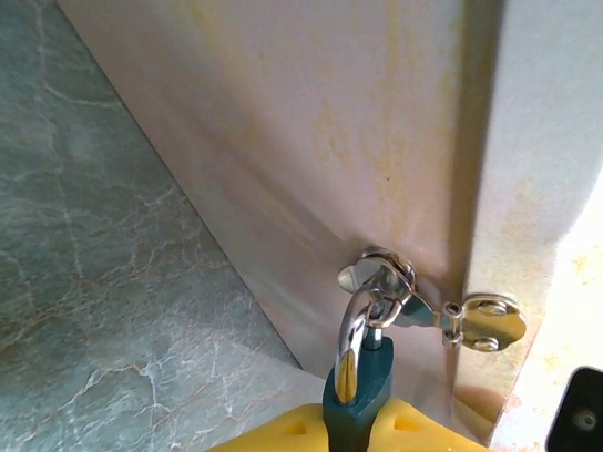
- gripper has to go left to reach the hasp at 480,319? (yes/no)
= No
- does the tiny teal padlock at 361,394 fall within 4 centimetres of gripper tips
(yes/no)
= Yes
